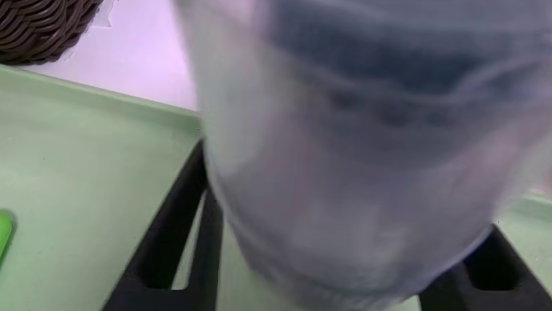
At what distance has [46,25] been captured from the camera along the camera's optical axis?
0.199 meters

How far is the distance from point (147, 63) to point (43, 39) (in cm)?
4.6

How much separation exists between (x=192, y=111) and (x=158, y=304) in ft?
0.351

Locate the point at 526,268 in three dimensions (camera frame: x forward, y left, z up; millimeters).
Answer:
(111, -59, -26)

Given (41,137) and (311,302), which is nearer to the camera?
(311,302)

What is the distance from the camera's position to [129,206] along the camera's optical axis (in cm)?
18.5

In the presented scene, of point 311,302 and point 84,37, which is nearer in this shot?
point 311,302

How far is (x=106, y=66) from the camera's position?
221 mm

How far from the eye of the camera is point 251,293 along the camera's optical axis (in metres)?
0.168

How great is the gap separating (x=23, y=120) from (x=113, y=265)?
81 mm

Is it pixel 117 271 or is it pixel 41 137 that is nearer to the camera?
pixel 117 271

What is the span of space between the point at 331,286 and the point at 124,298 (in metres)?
0.050

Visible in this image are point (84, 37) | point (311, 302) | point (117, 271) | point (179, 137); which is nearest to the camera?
point (311, 302)

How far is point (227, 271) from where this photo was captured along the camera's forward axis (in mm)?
171

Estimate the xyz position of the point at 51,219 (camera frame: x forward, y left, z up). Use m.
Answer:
(0.183, 0.088, -0.025)

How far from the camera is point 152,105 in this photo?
0.200 metres

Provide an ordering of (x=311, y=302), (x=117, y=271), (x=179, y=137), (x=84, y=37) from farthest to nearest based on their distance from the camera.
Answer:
(x=84, y=37)
(x=179, y=137)
(x=117, y=271)
(x=311, y=302)

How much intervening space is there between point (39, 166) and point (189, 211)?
94 mm

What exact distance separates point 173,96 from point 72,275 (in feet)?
0.285

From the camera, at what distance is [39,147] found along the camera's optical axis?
0.651 feet

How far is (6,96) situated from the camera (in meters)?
0.210

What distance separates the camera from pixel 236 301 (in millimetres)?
166

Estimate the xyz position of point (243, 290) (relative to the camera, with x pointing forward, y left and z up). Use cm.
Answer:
(16.8, 1.1, -4.8)
